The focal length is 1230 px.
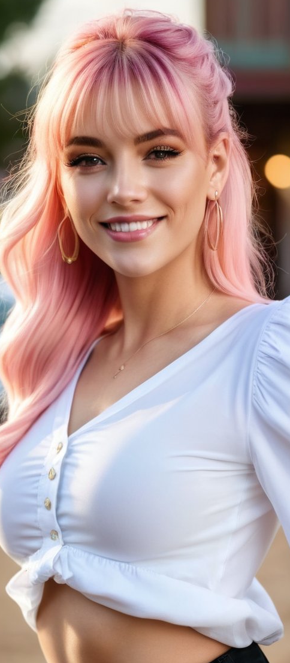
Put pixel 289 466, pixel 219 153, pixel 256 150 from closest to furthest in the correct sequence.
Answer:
pixel 289 466, pixel 219 153, pixel 256 150

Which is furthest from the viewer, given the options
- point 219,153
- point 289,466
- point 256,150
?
point 256,150

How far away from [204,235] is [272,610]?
2.39 ft

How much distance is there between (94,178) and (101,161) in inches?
1.3

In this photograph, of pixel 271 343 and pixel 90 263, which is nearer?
pixel 271 343

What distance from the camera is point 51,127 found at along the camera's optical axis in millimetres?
2314

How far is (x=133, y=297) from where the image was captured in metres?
2.45

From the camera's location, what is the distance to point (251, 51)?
48.4 ft

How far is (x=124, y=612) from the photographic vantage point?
2054 mm

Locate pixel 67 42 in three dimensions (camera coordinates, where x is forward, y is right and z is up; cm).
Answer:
(238, -15, 56)

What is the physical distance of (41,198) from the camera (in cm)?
256

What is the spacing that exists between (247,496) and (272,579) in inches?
198

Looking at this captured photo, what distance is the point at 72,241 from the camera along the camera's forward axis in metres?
2.64

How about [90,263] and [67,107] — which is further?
[90,263]

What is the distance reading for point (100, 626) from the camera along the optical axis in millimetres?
2111

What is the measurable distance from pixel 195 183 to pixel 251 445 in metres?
0.54

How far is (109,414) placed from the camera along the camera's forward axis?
220 centimetres

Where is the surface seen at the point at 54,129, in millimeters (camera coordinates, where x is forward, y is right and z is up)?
(2302, -170, 379)

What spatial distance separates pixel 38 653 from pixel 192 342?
3884mm

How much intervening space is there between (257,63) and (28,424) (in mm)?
12673

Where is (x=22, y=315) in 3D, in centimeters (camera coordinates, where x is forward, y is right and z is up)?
(273, -27, 4)

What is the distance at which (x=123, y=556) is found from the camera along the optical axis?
206cm

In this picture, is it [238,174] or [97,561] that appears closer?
[97,561]
